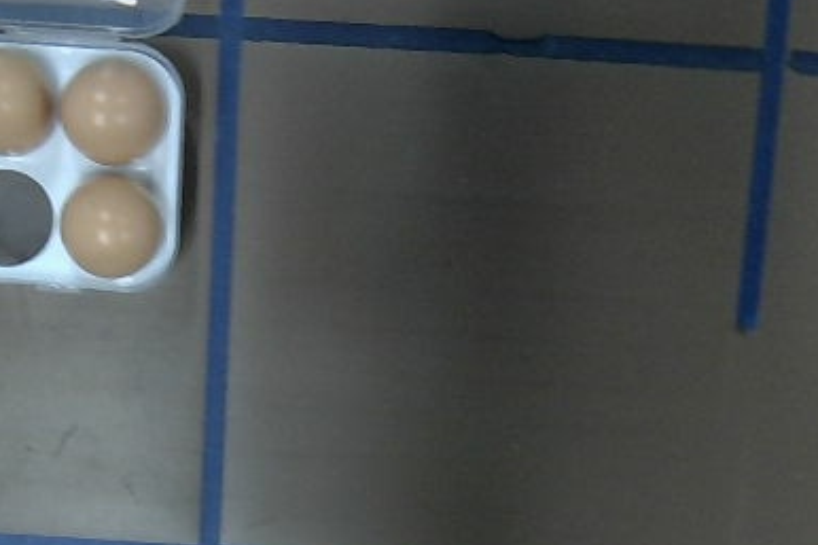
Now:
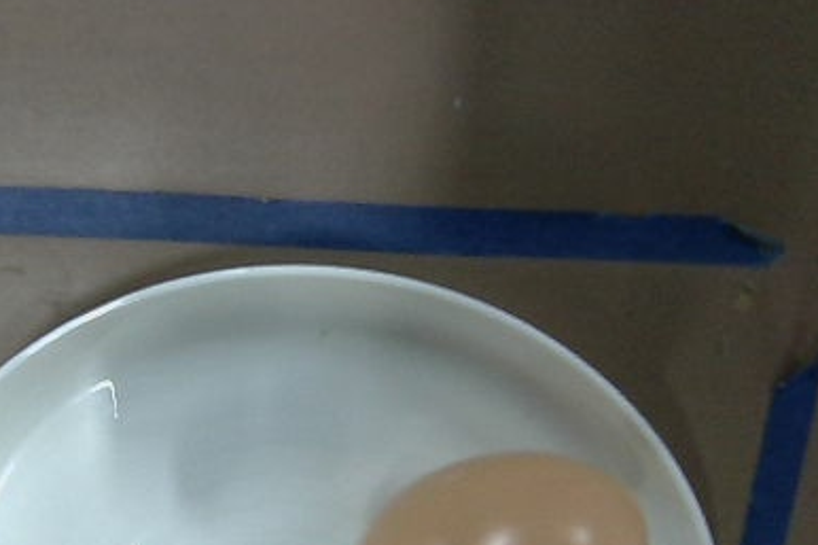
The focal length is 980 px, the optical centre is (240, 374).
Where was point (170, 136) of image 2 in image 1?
[429, 533]
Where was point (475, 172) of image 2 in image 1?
out of view
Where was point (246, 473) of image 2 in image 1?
out of view
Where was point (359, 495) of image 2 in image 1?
out of view
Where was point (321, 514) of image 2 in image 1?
out of view
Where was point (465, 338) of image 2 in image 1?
out of view
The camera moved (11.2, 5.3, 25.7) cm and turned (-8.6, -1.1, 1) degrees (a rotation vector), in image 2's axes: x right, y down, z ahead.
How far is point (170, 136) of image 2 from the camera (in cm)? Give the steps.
Same point in image 1: (429, 533)
Lens distortion: small
With the camera's turn undone = (429, 533) rotated by (8.6, 1.1, -1) degrees = (448, 381)
Disparity in x = 448 − 170 = 278 px
Pixels from centre = 448 − 240 = 208 px
Depth = (focal length × move right − pixels from centre × move ahead) / disparity = (980 × 11.2 − 208 × 25.7) / 278 = (10976 − 5345.6) / 278 = 5630.4 / 278 = 20.3 cm
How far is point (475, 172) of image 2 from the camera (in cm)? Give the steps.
Same point in image 1: out of view, so can't triangulate
Depth ≈ 20.1 cm
